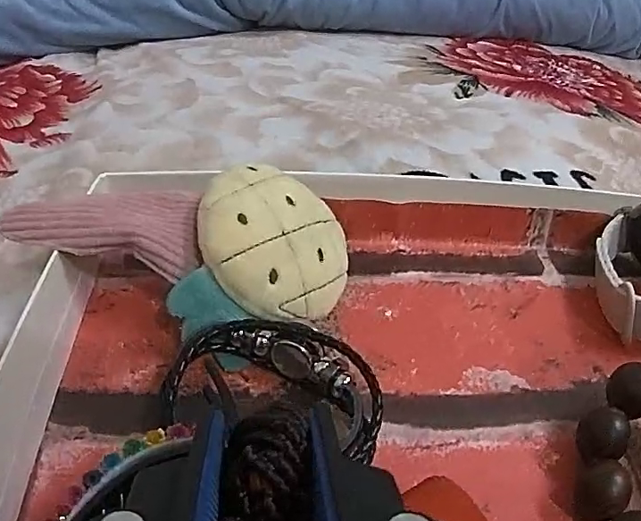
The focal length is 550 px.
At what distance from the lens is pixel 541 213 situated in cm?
25.2

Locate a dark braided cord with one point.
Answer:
[266,466]

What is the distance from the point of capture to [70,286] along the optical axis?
0.19 m

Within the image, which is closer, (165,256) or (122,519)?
(122,519)

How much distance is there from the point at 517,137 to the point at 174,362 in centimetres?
28.7

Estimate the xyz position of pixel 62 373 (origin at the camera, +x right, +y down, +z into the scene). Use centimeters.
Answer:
(-8.9, 3.9, 17.4)

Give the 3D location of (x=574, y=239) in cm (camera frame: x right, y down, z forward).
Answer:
(12.9, -1.1, 25.9)

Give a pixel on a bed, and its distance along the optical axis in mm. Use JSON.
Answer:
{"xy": [351, 113], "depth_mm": 373}

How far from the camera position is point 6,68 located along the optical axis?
475 millimetres

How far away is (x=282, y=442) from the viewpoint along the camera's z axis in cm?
10.8

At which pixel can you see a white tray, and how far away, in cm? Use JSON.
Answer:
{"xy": [12, 363], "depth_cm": 13.9}

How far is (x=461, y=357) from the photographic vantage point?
7.77 inches

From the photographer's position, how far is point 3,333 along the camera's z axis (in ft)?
0.62

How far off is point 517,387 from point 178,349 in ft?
0.39

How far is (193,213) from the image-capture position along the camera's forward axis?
18.9cm

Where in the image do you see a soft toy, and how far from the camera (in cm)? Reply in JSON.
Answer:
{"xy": [270, 247], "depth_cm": 18.0}

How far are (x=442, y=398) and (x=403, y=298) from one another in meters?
0.05

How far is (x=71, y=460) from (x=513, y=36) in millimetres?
646

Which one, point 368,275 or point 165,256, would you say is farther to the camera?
point 368,275

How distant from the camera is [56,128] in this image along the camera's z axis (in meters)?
0.35
